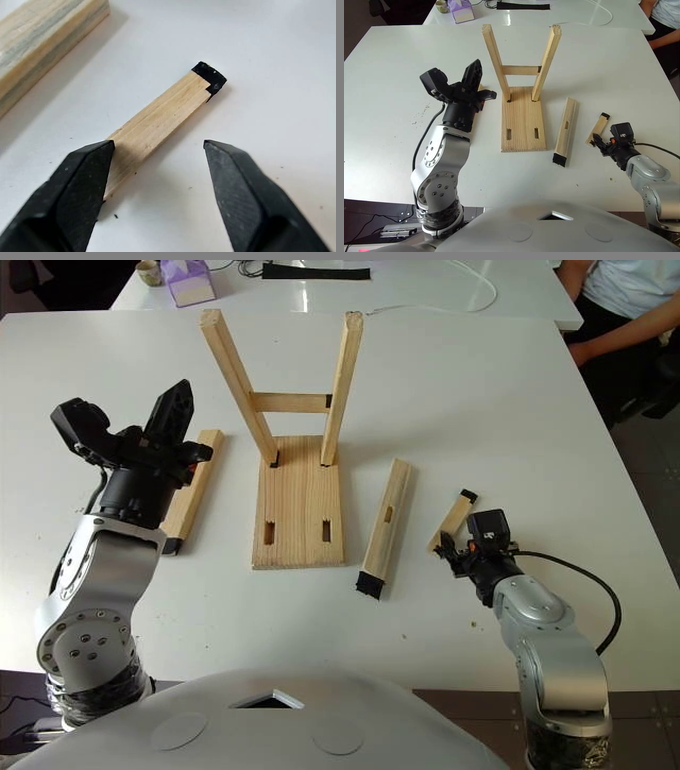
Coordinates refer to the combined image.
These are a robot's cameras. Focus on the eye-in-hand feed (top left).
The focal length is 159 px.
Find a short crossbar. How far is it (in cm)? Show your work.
Location: (157, 118)
Endpoints: (138, 113), (165, 140)
Apparent span = √((165 - 138)² + (140 - 113)²) = 38 px
Real span ≈ 2.7 cm
Depth = focal length · real span / apparent span = 159 · 2.7 / 38 = 11.3 cm
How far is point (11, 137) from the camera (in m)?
0.108
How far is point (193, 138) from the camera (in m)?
0.116
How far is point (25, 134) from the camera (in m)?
0.110
